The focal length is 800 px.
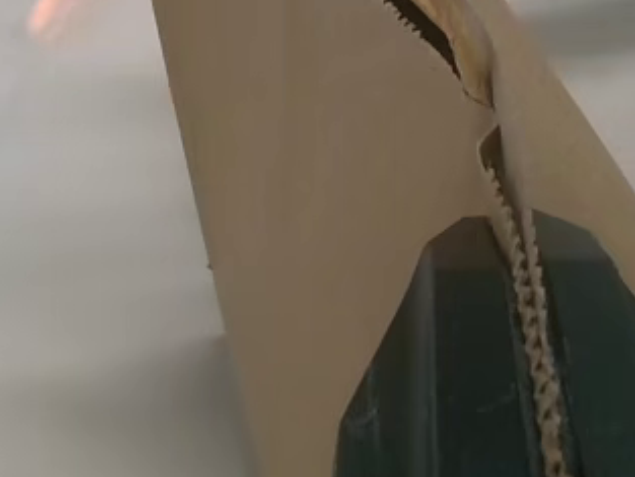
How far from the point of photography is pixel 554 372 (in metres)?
0.062

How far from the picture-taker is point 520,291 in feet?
0.228

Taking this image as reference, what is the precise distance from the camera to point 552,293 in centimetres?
6.9

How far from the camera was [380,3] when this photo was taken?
9.2 cm

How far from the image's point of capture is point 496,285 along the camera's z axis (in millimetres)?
70

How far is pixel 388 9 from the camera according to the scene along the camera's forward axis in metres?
0.091

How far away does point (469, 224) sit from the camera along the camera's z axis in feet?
0.248
